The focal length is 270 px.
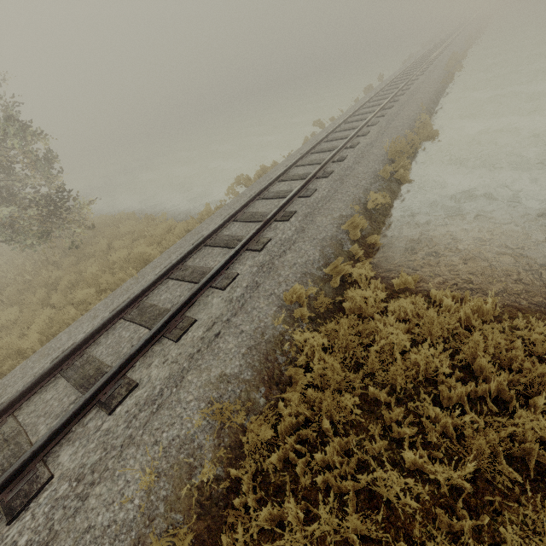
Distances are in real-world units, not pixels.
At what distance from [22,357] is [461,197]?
12.3m

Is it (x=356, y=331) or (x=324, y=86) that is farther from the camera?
(x=324, y=86)

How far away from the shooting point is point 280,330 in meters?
4.77

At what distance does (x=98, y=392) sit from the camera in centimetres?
436

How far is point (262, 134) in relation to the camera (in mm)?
26406

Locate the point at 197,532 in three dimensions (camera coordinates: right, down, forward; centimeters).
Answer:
(-86, 295, 310)

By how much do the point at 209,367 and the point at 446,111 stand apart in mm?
17508

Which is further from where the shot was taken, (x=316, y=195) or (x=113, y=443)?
(x=316, y=195)

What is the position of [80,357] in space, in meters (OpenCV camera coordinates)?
(-3.74, 1.64, 5.31)

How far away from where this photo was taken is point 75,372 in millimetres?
5008

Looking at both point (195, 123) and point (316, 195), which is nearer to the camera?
point (316, 195)

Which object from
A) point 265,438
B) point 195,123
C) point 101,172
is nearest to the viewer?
point 265,438

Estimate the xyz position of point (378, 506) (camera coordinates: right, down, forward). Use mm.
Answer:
(1148, 2542, 2975)

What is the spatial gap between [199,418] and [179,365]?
1.02 m

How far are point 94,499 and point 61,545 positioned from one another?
439 millimetres

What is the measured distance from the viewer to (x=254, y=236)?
705cm

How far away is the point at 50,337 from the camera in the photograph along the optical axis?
7.12 metres

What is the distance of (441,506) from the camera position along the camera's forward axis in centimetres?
283

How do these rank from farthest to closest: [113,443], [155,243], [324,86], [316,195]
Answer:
1. [324,86]
2. [155,243]
3. [316,195]
4. [113,443]

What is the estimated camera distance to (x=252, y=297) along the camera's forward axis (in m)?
5.54
